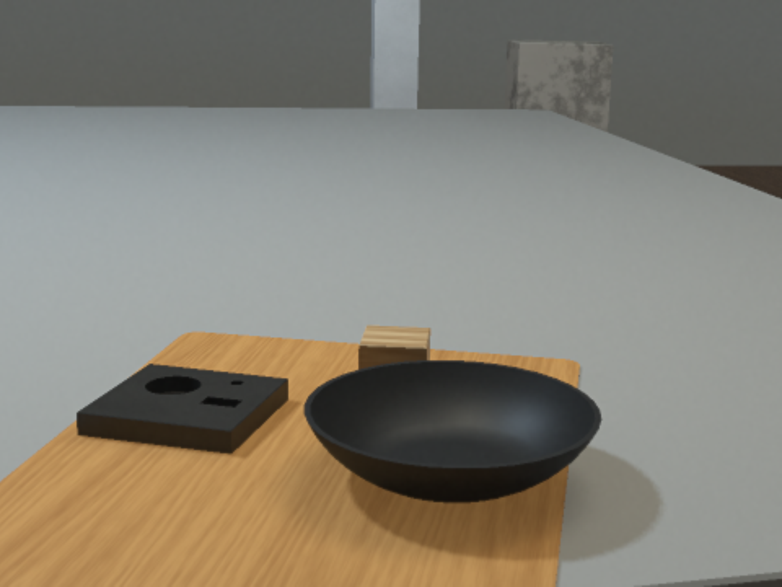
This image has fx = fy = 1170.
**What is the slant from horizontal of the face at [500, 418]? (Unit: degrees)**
39

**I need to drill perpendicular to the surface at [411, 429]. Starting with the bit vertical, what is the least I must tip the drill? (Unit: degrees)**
29

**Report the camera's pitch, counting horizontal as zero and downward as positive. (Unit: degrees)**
15

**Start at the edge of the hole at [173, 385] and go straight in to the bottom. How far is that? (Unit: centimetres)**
0.9

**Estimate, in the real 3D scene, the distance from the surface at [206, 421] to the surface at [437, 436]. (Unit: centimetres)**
11.5

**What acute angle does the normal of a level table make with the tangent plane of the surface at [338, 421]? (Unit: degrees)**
42

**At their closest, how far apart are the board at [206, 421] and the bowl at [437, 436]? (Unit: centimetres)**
4.4

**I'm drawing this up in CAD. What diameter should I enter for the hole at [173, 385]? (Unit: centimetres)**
2.9

